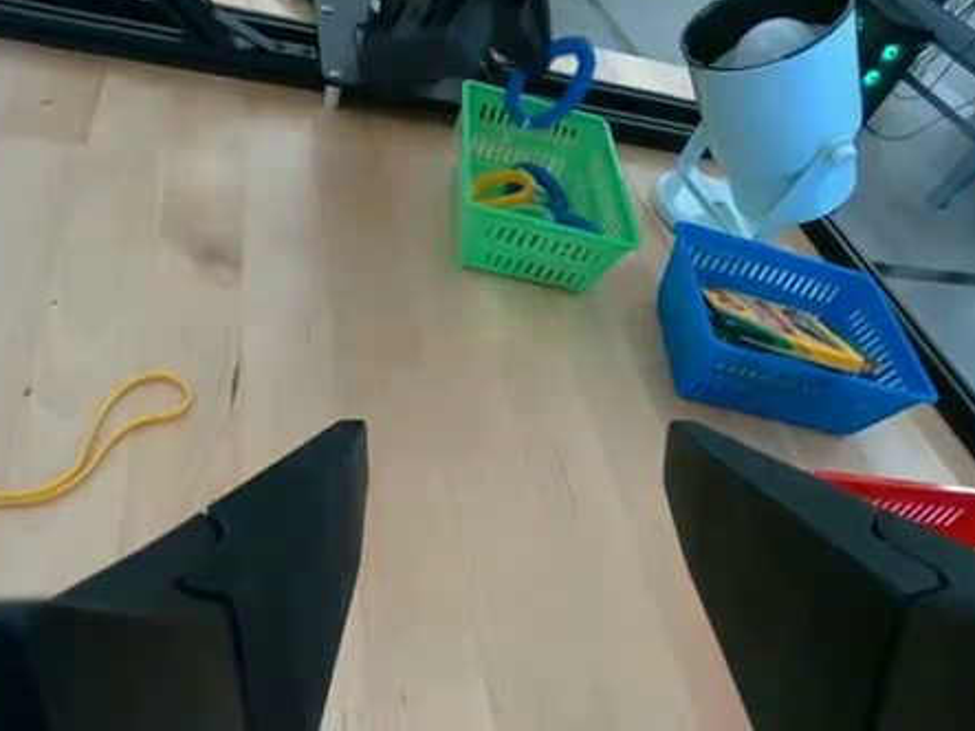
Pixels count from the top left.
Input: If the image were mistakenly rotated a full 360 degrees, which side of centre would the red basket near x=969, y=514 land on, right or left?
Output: right
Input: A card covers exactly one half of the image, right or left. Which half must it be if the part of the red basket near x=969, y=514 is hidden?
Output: right
